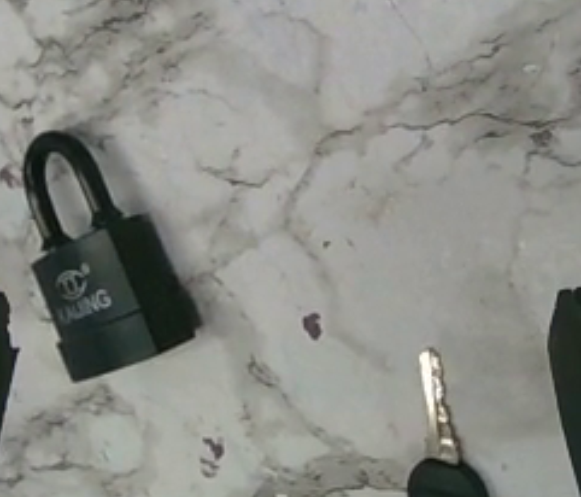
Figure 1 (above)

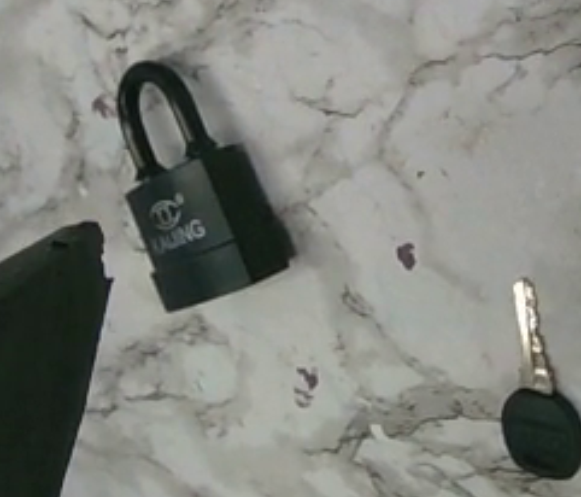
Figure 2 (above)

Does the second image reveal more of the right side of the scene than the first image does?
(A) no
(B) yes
(A)
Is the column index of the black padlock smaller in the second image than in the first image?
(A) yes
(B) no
(B)
